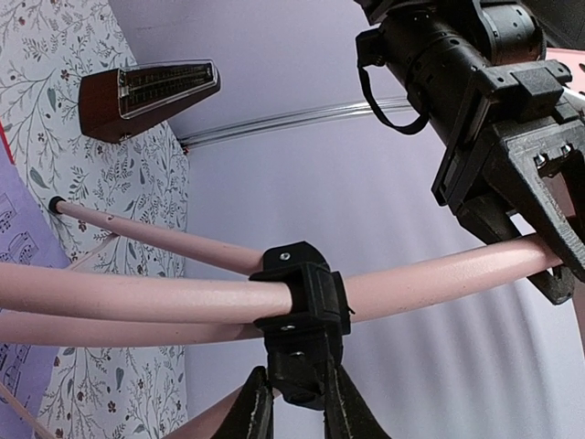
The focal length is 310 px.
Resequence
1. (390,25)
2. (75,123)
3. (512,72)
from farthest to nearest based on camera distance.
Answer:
(75,123), (390,25), (512,72)

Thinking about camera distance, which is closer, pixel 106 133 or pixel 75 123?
pixel 75 123

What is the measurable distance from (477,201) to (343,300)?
98 mm

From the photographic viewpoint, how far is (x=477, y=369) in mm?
478

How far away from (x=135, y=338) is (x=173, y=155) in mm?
667

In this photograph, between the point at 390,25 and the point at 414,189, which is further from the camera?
the point at 414,189

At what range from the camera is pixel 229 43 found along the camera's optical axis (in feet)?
2.04

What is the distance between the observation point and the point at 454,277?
106mm

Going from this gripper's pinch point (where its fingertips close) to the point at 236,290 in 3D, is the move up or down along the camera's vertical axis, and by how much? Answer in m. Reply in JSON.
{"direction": "up", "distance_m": 0.031}

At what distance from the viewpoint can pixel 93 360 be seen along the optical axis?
11.65 inches

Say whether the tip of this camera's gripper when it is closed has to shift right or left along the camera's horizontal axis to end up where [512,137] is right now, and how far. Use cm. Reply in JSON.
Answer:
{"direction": "right", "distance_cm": 9.0}

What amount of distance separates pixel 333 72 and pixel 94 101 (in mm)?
575

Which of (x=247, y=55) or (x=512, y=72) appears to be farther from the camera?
(x=247, y=55)

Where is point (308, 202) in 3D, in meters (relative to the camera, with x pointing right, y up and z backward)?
(0.033, 0.035, -0.712)

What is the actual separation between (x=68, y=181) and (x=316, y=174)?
21.74 inches

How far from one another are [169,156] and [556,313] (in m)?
0.95

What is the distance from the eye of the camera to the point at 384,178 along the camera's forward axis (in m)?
0.72

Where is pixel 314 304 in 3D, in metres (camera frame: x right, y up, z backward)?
(0.006, -0.026, -0.090)

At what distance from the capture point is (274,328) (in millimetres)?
92

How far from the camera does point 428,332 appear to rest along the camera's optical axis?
0.53 m

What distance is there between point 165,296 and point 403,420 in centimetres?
56.1

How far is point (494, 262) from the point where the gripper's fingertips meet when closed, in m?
0.09

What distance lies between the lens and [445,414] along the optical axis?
0.45m

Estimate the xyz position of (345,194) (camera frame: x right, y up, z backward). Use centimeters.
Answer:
(11.7, 5.4, -71.1)

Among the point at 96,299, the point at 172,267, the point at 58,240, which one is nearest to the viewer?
the point at 96,299

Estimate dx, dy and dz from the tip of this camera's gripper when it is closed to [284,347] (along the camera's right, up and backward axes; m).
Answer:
(-0.004, 0.011, -0.001)

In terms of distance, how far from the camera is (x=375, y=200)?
0.69 m
